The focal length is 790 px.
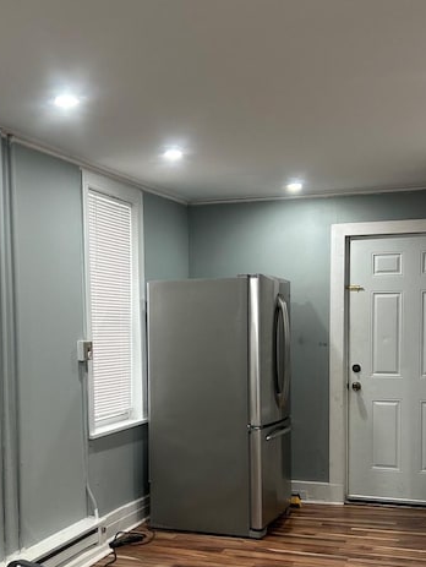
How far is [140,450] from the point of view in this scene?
5288mm

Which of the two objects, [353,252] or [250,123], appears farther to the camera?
[353,252]

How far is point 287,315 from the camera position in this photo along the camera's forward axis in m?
5.46

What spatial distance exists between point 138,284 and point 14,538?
2.12m

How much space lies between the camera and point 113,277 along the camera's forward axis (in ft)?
16.7

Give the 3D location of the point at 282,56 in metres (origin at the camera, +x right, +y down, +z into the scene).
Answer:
(0.24, -0.79, 2.90)

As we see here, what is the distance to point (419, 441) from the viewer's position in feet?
18.8

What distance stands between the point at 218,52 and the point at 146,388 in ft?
10.0

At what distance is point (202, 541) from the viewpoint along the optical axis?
487cm

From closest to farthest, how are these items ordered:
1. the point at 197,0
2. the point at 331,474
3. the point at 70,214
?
the point at 197,0 < the point at 70,214 < the point at 331,474

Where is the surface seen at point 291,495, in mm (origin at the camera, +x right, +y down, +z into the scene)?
(594, 1587, 5838)

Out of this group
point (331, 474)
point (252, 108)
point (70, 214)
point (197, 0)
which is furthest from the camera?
point (331, 474)

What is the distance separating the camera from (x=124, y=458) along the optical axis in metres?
5.05

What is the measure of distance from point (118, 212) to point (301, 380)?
1.90 metres

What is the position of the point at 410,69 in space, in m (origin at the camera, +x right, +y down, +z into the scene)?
(0.72, -0.78, 3.06)

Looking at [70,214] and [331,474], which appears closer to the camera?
[70,214]

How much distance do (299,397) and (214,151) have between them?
2.27 meters

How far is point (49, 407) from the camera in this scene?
4149 millimetres

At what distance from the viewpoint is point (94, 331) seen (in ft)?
15.7

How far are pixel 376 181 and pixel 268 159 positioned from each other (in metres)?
1.13

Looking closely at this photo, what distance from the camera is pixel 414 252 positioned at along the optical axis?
579 centimetres

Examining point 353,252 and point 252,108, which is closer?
point 252,108

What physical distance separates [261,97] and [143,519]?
3.11m
